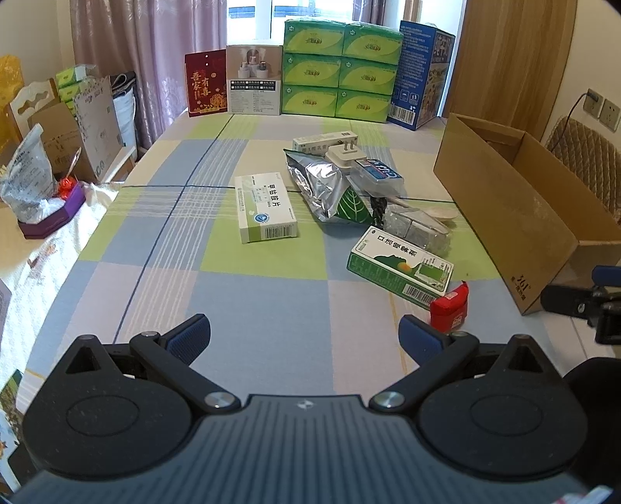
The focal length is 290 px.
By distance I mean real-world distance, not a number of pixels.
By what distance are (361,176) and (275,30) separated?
1489mm

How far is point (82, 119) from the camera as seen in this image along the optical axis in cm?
77.1

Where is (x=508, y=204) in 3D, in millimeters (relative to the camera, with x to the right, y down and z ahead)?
(269, -56, 313)

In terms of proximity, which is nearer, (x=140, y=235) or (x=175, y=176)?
(x=140, y=235)

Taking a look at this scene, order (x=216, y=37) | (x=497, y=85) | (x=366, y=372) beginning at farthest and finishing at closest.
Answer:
(x=216, y=37) > (x=497, y=85) > (x=366, y=372)

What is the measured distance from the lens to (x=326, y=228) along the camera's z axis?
38.3 centimetres

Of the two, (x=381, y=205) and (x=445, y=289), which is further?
(x=381, y=205)

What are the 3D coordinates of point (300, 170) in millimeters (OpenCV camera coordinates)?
(-7, -116, 428)

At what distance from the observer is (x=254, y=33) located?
132.3 cm

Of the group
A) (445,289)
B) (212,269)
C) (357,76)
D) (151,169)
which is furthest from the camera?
(357,76)

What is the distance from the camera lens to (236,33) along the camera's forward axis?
130.1 centimetres

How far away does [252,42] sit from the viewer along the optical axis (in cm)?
52.6

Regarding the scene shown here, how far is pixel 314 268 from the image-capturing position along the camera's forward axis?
331 millimetres

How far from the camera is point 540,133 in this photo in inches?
30.66

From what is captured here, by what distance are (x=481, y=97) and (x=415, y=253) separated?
0.763 m

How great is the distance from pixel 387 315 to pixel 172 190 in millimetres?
362

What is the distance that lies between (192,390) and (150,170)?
500 millimetres

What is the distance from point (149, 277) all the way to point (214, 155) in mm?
289

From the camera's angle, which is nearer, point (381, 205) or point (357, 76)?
point (381, 205)

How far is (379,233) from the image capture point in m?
0.336

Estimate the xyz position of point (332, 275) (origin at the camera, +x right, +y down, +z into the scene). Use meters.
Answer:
(0.030, 0.032, 0.325)

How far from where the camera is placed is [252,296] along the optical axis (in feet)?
0.976

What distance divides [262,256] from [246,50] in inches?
19.42
